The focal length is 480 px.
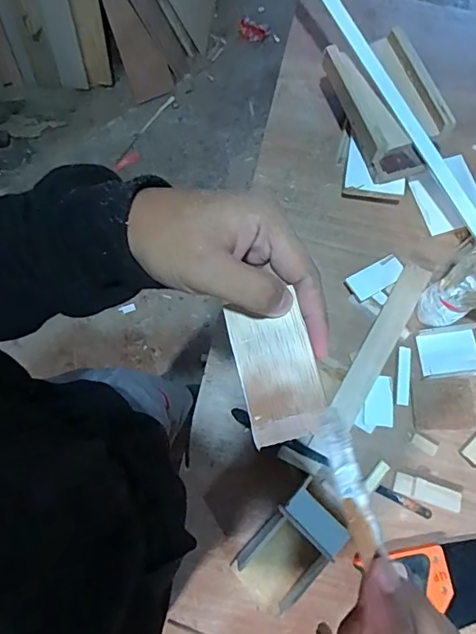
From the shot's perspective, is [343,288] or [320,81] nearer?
[343,288]

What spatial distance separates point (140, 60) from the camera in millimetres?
1757

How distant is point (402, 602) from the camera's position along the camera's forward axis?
20.5cm

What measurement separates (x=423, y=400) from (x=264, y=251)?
21.85 inches

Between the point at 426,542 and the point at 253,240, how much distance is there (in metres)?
0.609

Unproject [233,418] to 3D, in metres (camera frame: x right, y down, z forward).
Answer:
(-0.006, 0.150, 0.711)

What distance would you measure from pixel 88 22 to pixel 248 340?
178.2 centimetres

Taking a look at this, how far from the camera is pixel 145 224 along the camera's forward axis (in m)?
0.259

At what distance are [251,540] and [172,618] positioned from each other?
0.469ft

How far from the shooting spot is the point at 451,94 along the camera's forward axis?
2.894 feet

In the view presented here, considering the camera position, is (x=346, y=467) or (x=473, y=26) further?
(x=473, y=26)

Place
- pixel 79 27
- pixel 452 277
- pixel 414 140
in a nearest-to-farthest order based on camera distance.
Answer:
pixel 452 277, pixel 414 140, pixel 79 27

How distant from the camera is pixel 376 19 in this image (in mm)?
973

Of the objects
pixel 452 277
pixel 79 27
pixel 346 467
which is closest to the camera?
pixel 346 467

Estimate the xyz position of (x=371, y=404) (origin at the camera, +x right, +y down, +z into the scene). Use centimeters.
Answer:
(19.8, 13.0, 71.5)

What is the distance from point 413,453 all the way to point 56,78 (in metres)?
1.724

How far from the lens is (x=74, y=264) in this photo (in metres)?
0.281

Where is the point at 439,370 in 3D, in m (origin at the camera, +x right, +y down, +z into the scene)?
(0.306, 0.082, 0.727)

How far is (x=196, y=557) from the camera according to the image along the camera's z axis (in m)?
0.663

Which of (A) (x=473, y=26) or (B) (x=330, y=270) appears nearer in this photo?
(B) (x=330, y=270)

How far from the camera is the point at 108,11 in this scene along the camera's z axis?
162.0 cm

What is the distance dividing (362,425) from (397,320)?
170 mm

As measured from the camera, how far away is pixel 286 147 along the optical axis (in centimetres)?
84.9
